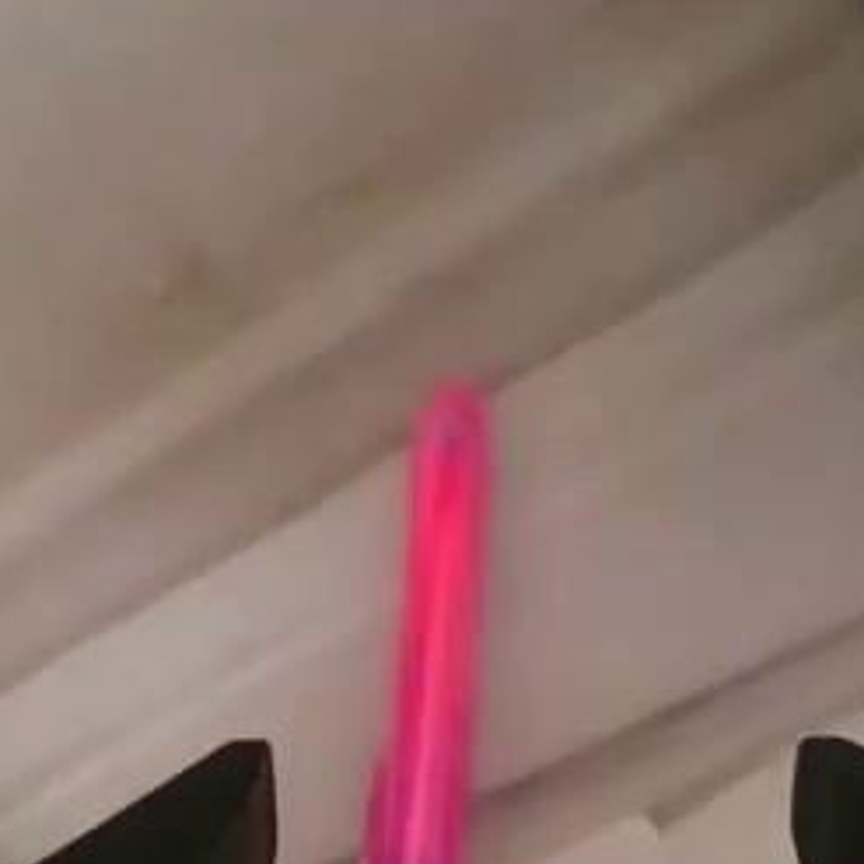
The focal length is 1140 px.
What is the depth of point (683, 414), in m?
0.151
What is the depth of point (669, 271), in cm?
14.4
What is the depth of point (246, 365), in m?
0.146
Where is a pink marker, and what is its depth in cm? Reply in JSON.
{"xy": [432, 676], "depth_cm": 15.7}
